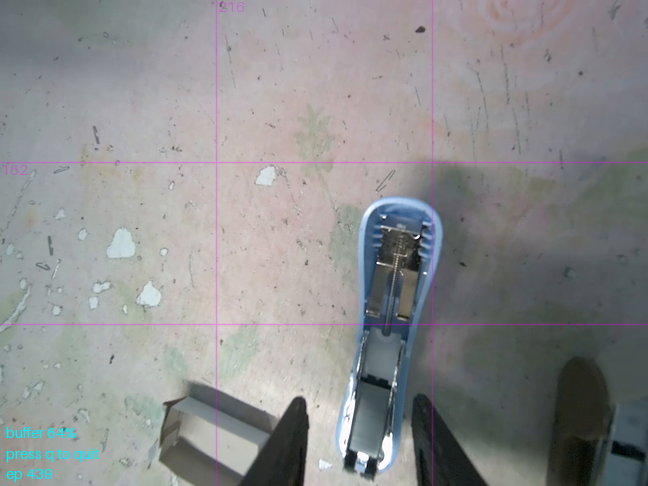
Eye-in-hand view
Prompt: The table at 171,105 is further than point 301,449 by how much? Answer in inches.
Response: 3.7

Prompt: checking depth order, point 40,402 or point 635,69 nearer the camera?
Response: point 635,69

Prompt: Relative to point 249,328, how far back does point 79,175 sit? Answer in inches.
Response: 1.9

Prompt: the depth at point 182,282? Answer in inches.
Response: 6.4

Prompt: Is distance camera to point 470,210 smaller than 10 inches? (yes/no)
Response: Yes

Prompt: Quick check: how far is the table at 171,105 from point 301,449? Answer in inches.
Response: 7.1

